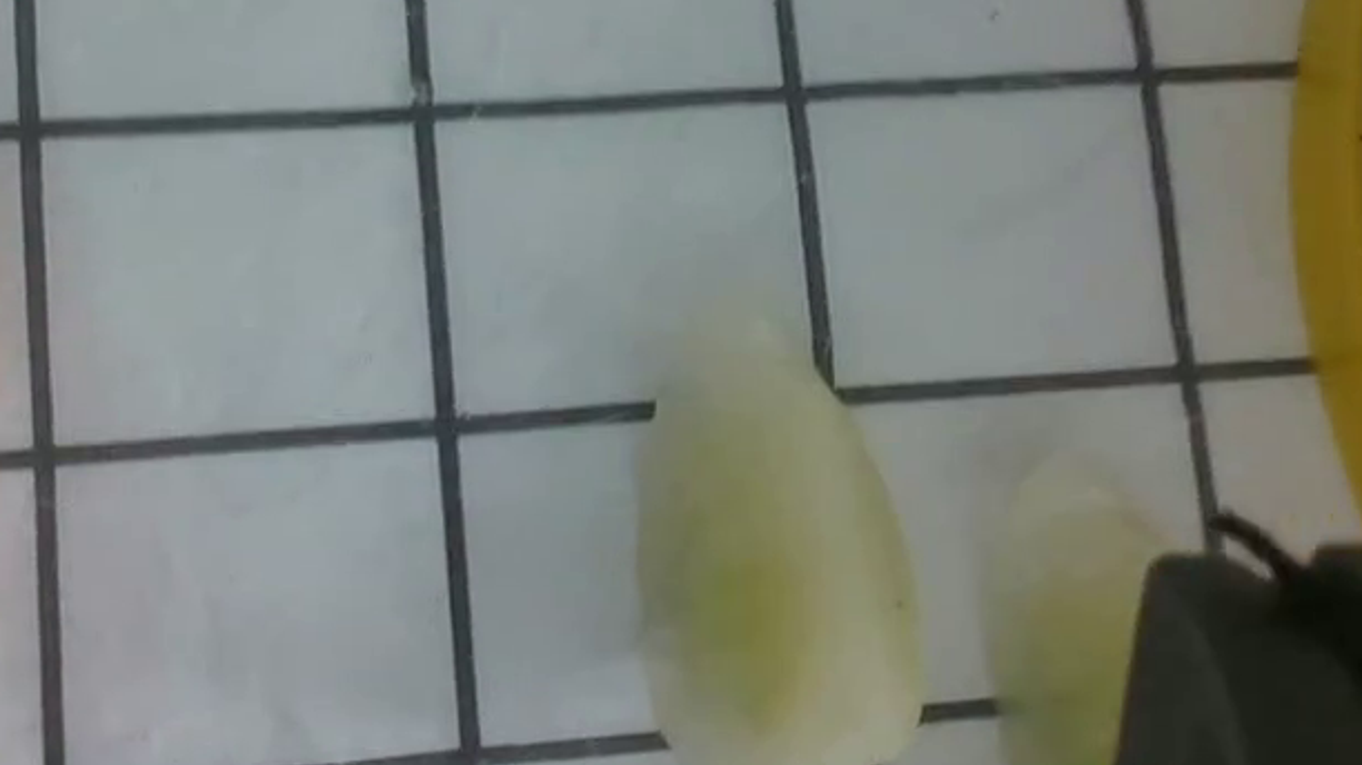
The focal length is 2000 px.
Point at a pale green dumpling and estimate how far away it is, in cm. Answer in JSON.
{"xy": [771, 534], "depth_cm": 24.4}
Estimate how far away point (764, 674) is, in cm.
24.2
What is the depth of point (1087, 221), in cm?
25.7
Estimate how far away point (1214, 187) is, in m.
0.260
